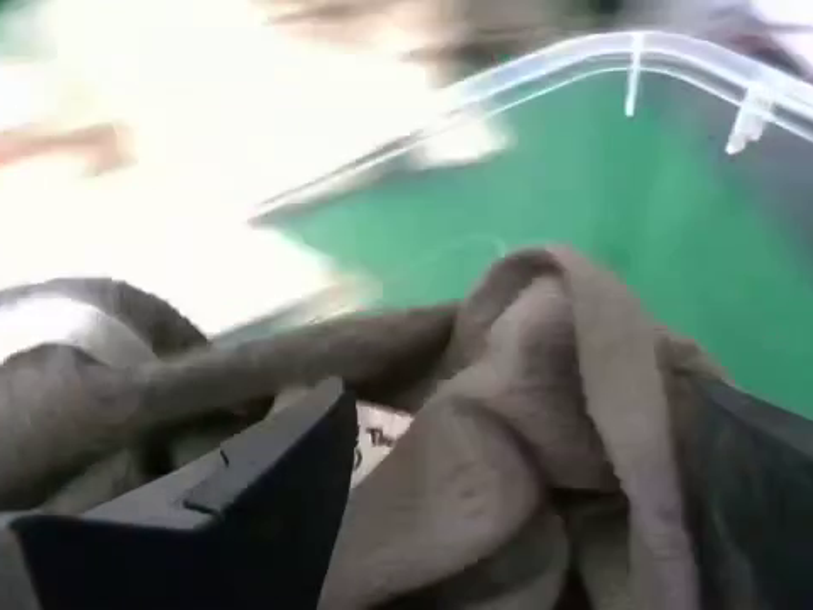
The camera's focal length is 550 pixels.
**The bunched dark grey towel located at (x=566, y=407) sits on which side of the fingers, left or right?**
The bunched dark grey towel located at (x=566, y=407)? right.

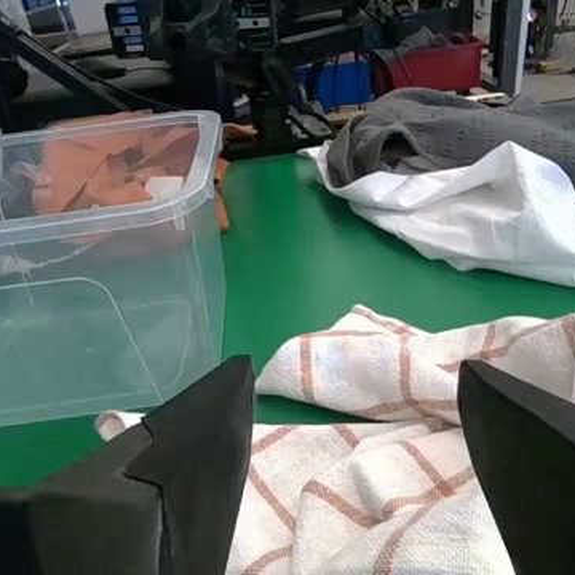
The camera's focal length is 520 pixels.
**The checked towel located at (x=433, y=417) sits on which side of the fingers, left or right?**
The checked towel located at (x=433, y=417)? right.

